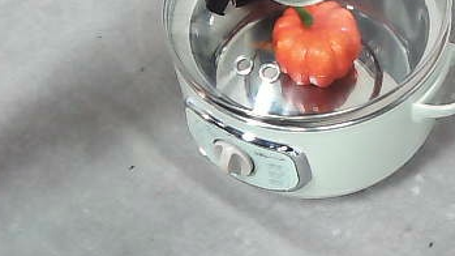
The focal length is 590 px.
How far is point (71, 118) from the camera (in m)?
0.62
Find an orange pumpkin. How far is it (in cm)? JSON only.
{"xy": [316, 38], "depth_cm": 51.2}
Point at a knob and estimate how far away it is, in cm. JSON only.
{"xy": [231, 158], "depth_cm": 47.3}
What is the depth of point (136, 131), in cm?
60.5
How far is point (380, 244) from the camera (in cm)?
53.2
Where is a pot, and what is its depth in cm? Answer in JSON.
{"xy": [295, 140], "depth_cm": 44.9}
